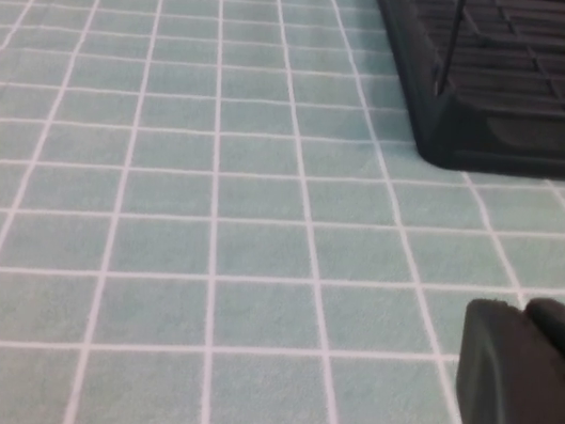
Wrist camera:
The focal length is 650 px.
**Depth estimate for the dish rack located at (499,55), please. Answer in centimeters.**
48.1 centimetres

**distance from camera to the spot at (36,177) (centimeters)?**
35.4 centimetres

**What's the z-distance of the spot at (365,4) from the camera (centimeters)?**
58.0 centimetres

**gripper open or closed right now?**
Looks closed

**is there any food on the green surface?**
No, there's no food on it.

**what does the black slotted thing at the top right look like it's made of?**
It looks like black plastic.

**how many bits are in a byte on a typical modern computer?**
Eight bits

